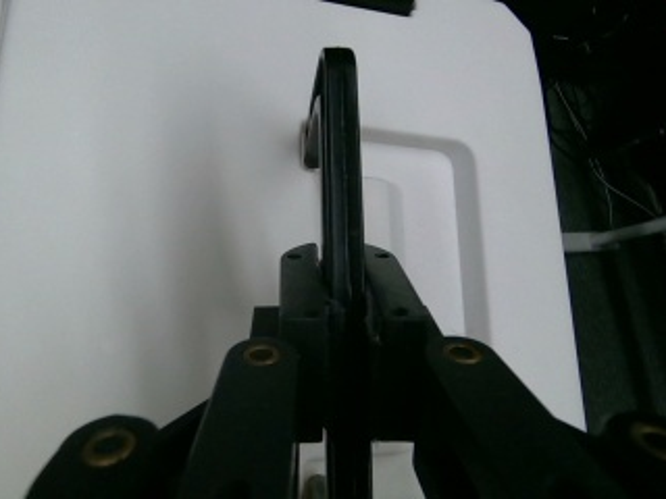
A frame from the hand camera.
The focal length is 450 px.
Input: Depth to the point near x=338, y=156, please. [m]
Output: about 0.092 metres
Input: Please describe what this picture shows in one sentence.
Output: A black robotic gripper holds a slim, dark object upright above a white surface, with a dark area containing cables visible to the right.
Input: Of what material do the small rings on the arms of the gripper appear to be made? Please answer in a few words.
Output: Brass-coloured metal.
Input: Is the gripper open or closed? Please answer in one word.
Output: Closed
